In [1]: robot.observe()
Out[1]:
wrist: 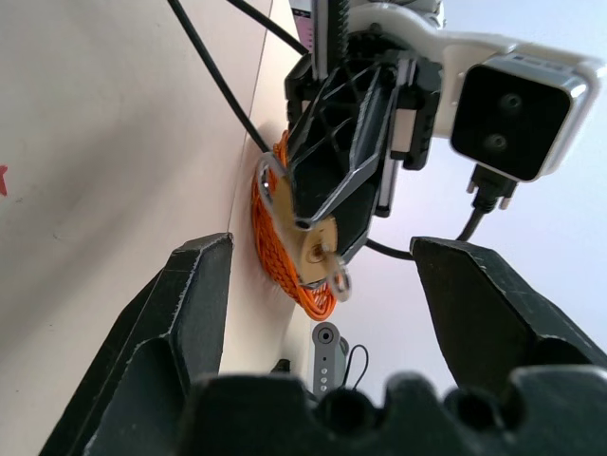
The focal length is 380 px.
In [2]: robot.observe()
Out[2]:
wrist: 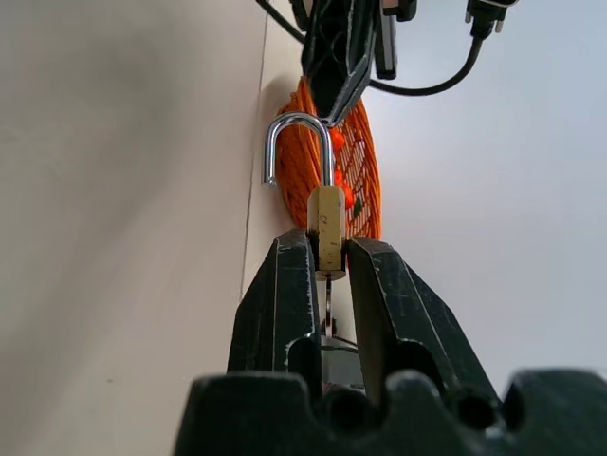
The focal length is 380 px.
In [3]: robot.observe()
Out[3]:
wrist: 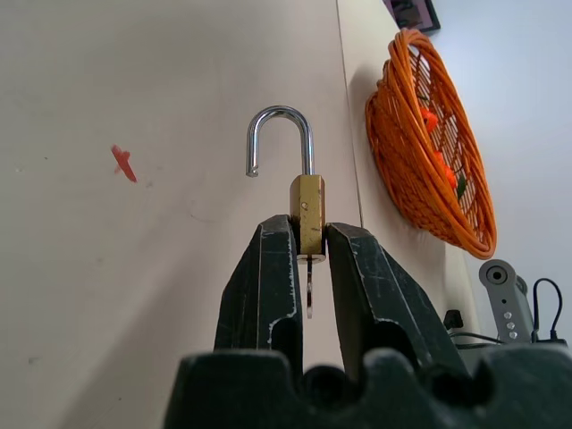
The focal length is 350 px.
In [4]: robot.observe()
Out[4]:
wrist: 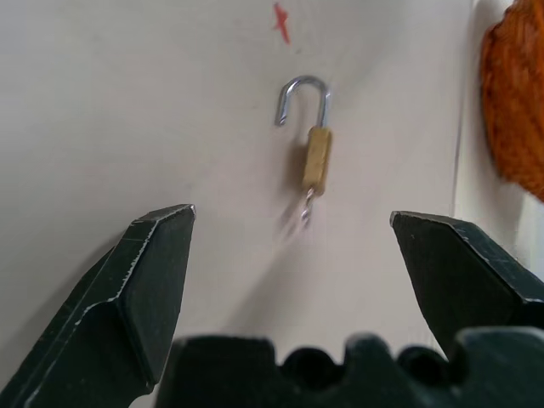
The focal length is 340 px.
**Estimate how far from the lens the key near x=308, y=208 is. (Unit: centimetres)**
14.5

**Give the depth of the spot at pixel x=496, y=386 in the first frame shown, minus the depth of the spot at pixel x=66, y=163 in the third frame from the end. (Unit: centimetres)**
-12.1

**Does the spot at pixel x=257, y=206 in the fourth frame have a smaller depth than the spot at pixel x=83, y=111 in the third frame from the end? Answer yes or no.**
Yes

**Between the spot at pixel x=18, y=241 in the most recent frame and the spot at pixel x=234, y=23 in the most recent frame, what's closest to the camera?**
spot at pixel x=18, y=241 in the most recent frame

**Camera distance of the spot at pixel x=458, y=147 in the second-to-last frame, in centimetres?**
46.8

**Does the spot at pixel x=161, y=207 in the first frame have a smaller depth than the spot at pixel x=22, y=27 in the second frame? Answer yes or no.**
No

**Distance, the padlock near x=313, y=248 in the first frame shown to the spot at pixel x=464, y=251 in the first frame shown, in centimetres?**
4.6

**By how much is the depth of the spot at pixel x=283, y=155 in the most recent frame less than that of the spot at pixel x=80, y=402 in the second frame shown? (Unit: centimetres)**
4.1

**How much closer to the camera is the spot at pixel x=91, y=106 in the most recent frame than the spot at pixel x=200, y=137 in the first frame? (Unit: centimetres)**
23.4

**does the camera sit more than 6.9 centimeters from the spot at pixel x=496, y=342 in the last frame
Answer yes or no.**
No

